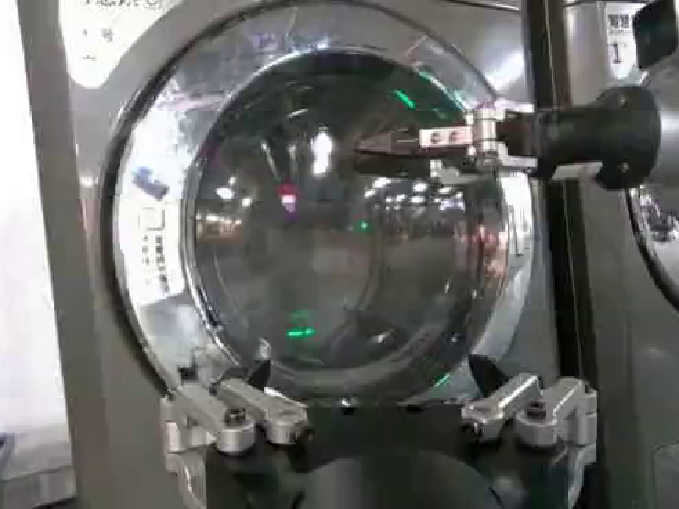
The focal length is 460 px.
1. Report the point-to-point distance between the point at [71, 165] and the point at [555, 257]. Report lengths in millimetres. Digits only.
693
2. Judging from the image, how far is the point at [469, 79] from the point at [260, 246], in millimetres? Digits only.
368
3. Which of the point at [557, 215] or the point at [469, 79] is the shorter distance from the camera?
point at [469, 79]
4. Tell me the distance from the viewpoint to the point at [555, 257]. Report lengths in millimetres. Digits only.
739
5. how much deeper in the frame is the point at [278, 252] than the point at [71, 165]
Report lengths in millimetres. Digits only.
91
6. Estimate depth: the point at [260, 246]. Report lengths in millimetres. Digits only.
577
